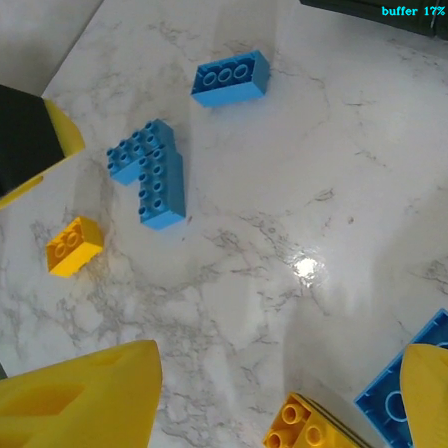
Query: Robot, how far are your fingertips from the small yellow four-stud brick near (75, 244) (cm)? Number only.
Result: 30.6
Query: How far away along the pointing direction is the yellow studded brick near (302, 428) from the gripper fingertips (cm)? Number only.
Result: 6.9
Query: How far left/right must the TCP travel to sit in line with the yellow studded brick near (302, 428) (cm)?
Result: right by 1.1
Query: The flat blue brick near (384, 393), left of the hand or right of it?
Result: right
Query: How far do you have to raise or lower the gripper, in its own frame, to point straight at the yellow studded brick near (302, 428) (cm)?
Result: down by 11.7
